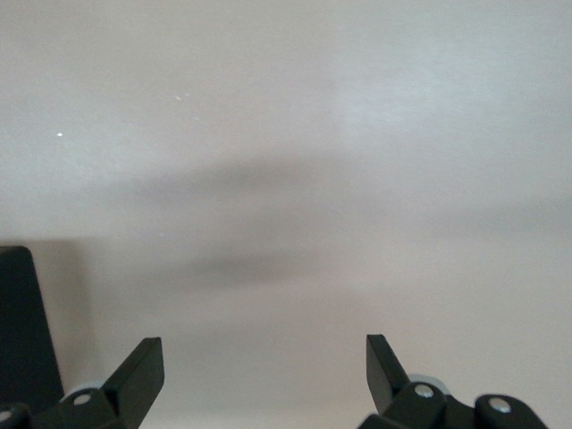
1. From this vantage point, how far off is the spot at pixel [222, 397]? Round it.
Estimated at 16 inches.
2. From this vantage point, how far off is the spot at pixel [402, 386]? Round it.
Estimated at 4 inches.
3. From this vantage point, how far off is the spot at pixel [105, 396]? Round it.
Estimated at 4 inches.
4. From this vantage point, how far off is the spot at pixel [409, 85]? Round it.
Estimated at 12 inches.
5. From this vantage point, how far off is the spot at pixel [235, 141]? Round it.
Estimated at 13 inches.
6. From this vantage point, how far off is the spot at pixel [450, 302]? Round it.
Estimated at 14 inches.
